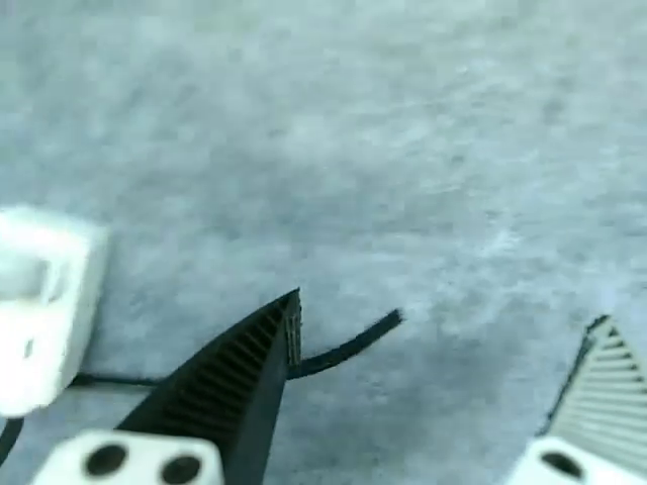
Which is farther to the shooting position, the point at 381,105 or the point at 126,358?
the point at 126,358

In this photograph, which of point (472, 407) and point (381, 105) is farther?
point (472, 407)

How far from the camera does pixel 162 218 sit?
0.130 meters

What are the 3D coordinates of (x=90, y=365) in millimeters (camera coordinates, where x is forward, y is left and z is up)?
(152, 77, -41)

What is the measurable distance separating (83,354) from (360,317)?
0.087 meters

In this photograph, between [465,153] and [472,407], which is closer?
[465,153]

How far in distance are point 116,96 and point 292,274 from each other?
67 millimetres

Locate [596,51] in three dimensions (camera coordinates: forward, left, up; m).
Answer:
(0.110, -0.066, 0.046)

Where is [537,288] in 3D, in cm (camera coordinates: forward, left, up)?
(13.7, -6.4, -1.4)

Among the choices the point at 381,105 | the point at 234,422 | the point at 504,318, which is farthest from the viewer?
the point at 504,318

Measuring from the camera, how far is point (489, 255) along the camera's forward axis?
132 millimetres

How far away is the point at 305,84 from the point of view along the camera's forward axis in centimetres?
11.4

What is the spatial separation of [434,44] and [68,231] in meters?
0.109

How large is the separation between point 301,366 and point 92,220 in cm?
7.8

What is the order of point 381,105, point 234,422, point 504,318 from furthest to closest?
1. point 504,318
2. point 381,105
3. point 234,422

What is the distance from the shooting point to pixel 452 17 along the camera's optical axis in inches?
4.23

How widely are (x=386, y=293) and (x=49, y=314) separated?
9.3cm

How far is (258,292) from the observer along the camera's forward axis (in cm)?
14.0

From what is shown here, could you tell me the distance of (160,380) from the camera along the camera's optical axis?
155 mm

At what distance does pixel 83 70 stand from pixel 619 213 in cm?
14.6

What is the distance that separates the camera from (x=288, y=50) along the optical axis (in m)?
0.111

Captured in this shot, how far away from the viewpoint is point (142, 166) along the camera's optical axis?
124mm

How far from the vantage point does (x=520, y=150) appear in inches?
4.71
